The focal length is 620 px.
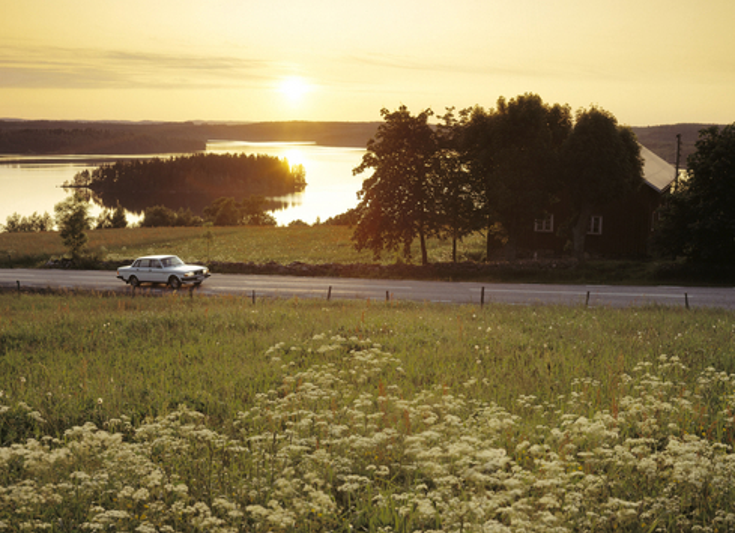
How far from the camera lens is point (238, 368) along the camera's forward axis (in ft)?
37.1

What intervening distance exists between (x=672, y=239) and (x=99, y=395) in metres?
32.7

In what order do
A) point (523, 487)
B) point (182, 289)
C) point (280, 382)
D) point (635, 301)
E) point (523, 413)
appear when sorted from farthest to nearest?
point (182, 289)
point (635, 301)
point (280, 382)
point (523, 413)
point (523, 487)

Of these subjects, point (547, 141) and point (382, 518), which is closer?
point (382, 518)

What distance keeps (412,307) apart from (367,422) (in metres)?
13.6

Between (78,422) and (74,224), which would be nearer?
(78,422)

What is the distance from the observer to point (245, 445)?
771cm

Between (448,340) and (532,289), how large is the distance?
16582 millimetres

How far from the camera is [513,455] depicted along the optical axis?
22.5ft

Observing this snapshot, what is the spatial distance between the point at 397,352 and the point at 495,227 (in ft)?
107

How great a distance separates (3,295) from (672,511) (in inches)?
1171

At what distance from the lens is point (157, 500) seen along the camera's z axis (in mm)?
5934

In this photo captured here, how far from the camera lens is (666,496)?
5.71m

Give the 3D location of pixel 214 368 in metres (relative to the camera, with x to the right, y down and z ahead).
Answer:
(-2.80, 1.87, 11.45)

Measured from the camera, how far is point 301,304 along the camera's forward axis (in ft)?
74.9

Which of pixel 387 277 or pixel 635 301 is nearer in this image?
pixel 635 301

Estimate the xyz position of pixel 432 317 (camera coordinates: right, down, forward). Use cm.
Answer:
(186, 147, 1762)

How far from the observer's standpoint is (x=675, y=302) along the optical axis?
78.2ft

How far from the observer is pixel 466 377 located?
34.4 ft

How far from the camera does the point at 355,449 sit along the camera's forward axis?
6907 mm

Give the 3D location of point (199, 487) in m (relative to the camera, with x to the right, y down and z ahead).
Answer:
(-1.71, 2.26, 6.39)

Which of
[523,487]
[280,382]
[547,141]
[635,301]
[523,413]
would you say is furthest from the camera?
[547,141]

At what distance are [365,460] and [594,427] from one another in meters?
2.51
